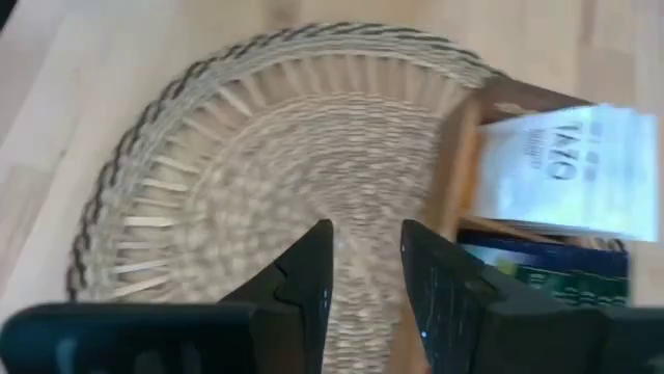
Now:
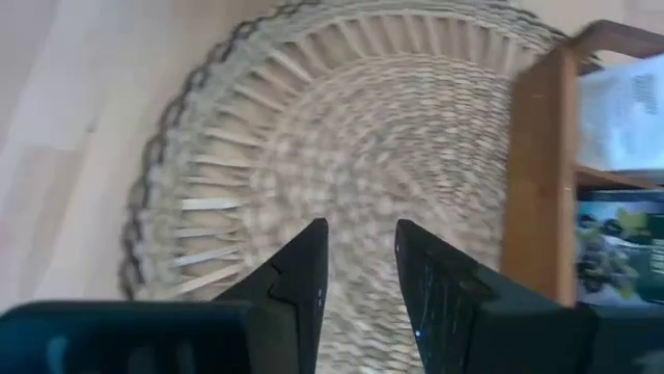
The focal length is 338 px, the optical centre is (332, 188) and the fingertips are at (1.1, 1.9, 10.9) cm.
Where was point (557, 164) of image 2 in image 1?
[443, 208]
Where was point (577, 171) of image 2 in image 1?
[458, 216]
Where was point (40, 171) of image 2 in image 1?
[17, 187]
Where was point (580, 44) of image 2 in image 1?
[485, 95]
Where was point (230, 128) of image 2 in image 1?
[175, 156]
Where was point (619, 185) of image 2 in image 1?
[499, 232]
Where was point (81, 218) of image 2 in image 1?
[43, 229]
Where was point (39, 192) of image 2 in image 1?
[14, 205]
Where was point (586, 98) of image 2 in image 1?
[491, 145]
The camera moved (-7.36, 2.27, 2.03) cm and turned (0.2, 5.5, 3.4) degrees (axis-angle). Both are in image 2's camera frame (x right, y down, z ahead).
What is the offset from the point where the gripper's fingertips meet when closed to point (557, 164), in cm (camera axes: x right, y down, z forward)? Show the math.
Match in image 1: (443, 208)
Lens distortion: small
With the camera's turn undone = (443, 208) rotated by (-0.2, -5.5, -3.4) degrees = (409, 203)
Disparity in x = 409 - 557 = -148 px
Pixels from centre = 409 - 332 = 77 px
Depth = (focal length × move right - pixels from centre × move ahead) / disparity = (338 × (-7.36) - 77 × 2.03) / (-148) = (-2487.68 - 156.31) / (-148) = -2643.99 / (-148) = 17.9 cm
Right of the camera ≈ 12.1 cm
Down from the camera ≈ -1.3 cm
Offset = (right, down, depth) - fingertips = (12.1, -1.3, 17.9) - (1.1, 1.9, 10.9) = (11.0, -3.2, 7.0) cm
Between the fingers? no
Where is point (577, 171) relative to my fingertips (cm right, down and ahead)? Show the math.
Match in image 1: (458, 216)
Lens distortion: small
With the camera's turn undone = (458, 216) rotated by (-0.2, -5.5, -3.4) degrees = (424, 210)
Disparity in x = 424 - 577 = -153 px
Pixels from centre = 424 - 332 = 92 px
Depth = (focal length × move right - pixels from centre × move ahead) / disparity = (338 × (-7.36) - 92 × 2.03) / (-153) = (-2487.68 - 186.76) / (-153) = -2674.44 / (-153) = 17.5 cm
Right of the camera ≈ 12.9 cm
Down from the camera ≈ -0.8 cm
Offset = (right, down, depth) - fingertips = (12.9, -0.8, 17.5) - (1.1, 1.9, 10.9) = (11.8, -2.7, 6.6) cm
Between the fingers? no
